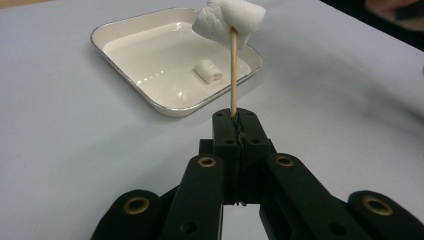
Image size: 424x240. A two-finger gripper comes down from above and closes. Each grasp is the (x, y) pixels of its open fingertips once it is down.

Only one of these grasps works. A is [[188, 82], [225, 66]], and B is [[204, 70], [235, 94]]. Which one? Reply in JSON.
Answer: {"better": "A", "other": "finger_hits_object"}

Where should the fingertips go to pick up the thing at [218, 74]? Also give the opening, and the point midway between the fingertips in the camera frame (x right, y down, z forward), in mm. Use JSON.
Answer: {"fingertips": [[193, 79], [219, 66]], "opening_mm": 42, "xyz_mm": [-6, -54, 246]}

